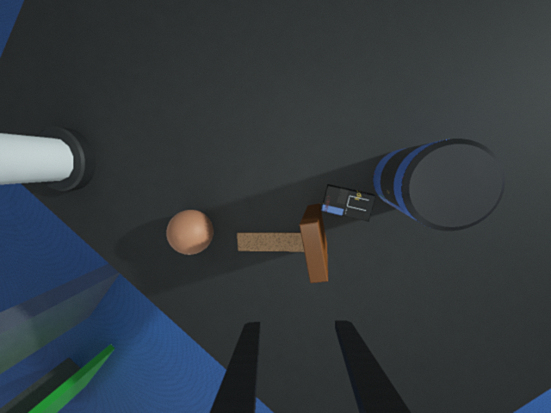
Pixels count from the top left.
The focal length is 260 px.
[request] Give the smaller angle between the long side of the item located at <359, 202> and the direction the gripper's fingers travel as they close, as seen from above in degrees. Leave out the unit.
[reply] 13
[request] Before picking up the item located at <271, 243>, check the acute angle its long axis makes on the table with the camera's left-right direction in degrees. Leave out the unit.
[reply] 3
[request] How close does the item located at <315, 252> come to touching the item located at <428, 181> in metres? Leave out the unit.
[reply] 0.066
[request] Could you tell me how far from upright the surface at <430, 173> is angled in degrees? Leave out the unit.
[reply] 90
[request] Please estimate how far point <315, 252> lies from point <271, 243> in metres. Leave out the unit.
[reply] 0.126
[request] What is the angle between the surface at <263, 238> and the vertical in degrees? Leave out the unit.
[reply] 90
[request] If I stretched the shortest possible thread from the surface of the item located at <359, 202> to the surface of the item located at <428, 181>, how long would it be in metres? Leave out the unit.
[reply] 0.004
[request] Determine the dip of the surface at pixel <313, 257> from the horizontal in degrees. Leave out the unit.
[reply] 0
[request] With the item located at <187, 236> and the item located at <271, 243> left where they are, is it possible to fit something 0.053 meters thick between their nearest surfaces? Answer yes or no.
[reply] No
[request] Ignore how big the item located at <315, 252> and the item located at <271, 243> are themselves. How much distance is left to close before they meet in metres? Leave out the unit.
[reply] 0.006
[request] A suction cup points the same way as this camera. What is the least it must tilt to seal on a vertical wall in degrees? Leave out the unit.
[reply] 76
